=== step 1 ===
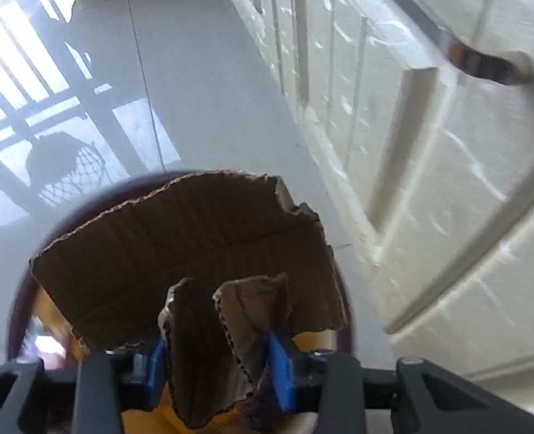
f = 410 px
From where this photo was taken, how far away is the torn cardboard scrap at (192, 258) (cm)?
15 cm
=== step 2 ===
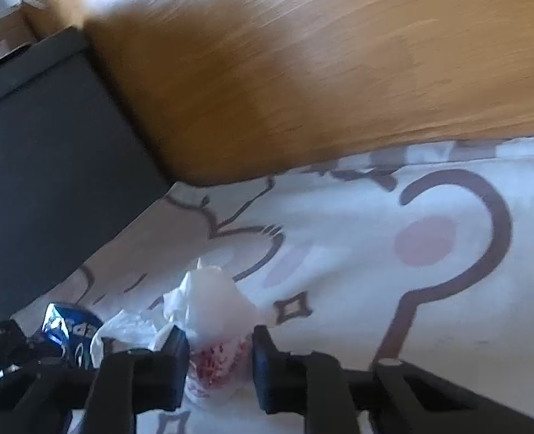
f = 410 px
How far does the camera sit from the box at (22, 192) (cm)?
51 cm
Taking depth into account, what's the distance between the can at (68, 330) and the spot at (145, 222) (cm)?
29 cm
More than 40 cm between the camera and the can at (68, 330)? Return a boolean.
false
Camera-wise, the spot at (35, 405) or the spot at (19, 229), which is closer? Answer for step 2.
the spot at (35, 405)
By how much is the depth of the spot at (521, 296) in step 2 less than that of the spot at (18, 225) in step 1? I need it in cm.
45 cm
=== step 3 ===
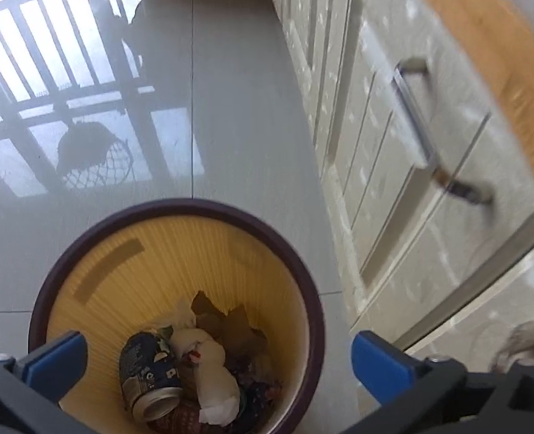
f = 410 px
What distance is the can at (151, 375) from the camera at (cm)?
42 cm
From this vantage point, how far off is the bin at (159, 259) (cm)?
43 cm
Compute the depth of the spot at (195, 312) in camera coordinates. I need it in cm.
49 cm
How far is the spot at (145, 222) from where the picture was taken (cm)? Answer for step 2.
59 cm
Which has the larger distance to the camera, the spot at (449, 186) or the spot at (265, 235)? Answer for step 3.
the spot at (265, 235)
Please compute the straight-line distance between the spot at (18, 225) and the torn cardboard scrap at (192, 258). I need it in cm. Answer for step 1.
61 cm
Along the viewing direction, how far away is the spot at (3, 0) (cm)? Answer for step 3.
116 cm
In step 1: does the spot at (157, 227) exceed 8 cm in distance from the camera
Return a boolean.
true
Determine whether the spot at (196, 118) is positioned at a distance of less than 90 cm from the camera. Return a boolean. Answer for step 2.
true
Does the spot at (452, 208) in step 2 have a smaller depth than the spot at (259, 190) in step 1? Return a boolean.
false
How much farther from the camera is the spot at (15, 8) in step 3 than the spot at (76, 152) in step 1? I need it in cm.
45 cm
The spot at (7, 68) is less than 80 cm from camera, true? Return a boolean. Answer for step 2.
true
